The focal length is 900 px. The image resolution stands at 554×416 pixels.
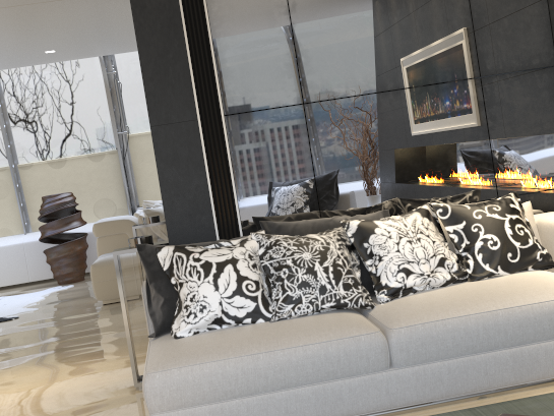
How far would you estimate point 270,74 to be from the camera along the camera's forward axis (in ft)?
18.1

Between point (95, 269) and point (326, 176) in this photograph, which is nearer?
point (326, 176)

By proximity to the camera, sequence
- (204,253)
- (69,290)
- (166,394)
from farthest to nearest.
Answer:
(69,290) > (204,253) > (166,394)

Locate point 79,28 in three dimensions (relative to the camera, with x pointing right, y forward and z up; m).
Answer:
(-2.04, 9.30, 1.85)

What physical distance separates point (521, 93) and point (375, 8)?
1.08 m

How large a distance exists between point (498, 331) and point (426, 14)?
2.23 metres

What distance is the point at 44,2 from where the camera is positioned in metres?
7.72

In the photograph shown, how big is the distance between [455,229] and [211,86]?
1699 millimetres

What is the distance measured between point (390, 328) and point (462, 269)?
898 millimetres

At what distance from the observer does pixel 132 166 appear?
13.2m

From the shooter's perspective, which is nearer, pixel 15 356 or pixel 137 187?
pixel 15 356

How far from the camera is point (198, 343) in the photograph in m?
4.43

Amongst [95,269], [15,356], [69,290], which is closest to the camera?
[15,356]

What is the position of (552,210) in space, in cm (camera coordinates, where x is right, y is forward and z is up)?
(177, 576, -1)

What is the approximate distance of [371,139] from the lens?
5.61 m

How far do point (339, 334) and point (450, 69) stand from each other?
2.17 meters

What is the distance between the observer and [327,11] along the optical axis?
18.2 feet

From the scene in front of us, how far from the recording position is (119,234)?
414 inches

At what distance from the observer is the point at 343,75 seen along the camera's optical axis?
18.3 ft

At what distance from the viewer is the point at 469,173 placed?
5691 millimetres

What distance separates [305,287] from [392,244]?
56 cm

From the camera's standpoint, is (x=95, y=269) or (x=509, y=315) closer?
(x=509, y=315)

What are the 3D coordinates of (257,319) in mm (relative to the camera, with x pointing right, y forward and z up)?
(-100, 4690, -579)
